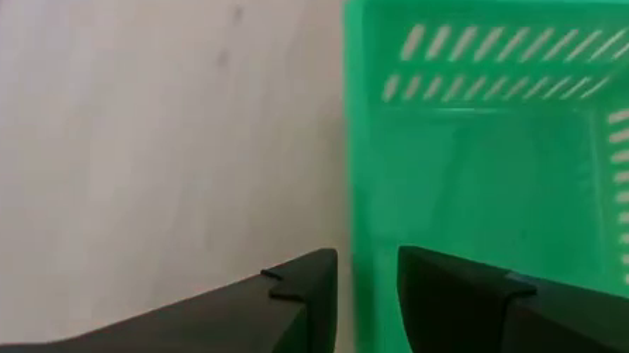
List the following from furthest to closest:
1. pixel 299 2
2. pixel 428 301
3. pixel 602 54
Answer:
pixel 299 2
pixel 602 54
pixel 428 301

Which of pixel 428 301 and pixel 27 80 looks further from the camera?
pixel 27 80

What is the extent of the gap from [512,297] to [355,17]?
83 millimetres

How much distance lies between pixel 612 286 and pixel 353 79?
5.69 inches

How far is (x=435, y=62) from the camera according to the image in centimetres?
15.1

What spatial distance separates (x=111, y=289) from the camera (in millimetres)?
162

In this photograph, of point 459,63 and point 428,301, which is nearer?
point 428,301

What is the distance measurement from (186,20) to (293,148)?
65 mm

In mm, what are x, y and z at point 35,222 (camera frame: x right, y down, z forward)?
(-99, 17, 162)

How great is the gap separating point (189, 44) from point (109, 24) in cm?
3.1

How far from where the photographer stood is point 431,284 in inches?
3.33

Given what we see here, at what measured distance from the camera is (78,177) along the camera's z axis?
166mm

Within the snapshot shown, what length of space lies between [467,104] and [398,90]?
3.3 cm

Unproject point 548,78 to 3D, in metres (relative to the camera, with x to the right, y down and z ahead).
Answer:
(0.085, -0.036, 0.165)

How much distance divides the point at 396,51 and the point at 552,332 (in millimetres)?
109

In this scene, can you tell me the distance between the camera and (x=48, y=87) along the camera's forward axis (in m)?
0.169

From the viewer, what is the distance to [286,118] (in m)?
0.180

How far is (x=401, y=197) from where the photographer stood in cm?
17.7

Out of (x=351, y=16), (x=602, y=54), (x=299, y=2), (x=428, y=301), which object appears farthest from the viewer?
(x=299, y=2)

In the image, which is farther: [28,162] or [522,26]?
[28,162]

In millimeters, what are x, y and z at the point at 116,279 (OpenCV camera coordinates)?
(-71, 37, 163)

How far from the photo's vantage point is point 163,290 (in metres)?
0.165

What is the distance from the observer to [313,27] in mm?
187
